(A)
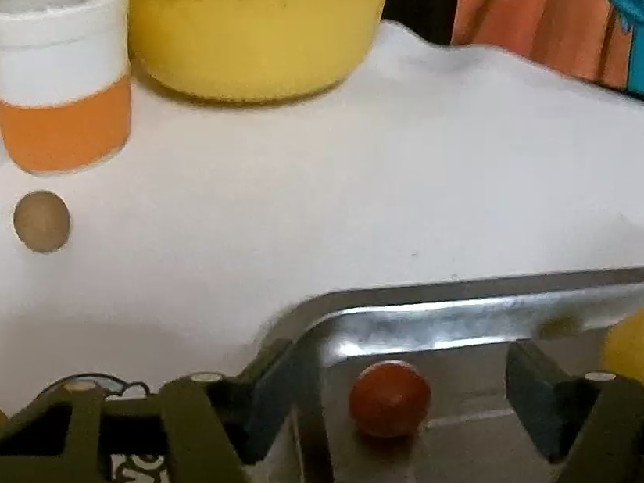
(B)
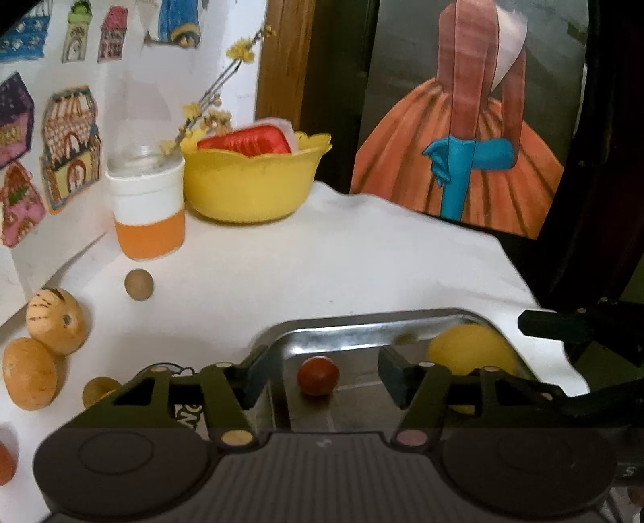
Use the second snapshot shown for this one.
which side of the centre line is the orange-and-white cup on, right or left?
left

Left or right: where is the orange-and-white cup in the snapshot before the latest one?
left

